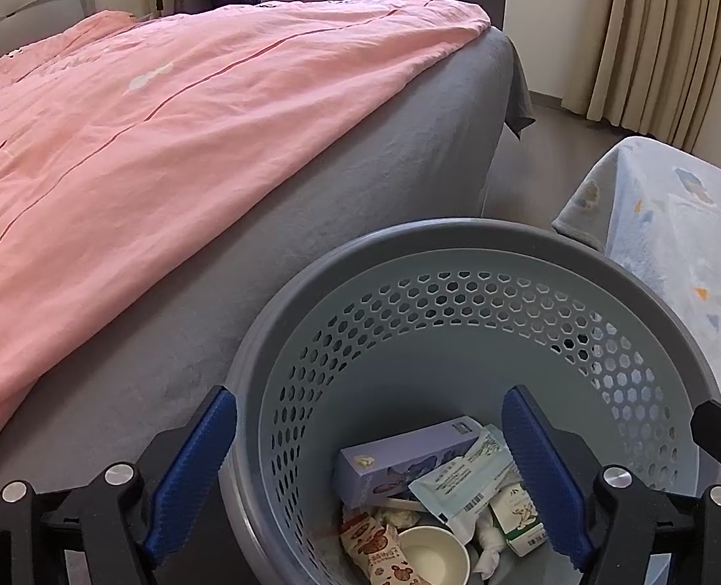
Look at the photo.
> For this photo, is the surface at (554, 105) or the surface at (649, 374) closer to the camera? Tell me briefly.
The closer one is the surface at (649, 374).
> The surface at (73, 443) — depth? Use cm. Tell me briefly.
The camera is 14 centimetres from the surface at (73, 443).
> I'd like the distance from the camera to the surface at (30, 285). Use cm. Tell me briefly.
Roughly 16 centimetres from the viewpoint.
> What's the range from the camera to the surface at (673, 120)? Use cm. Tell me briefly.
133 centimetres from the camera.
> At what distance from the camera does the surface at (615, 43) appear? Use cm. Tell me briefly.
I'd say 124 centimetres.
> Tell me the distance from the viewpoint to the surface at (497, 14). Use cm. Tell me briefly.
Close to 164 centimetres.
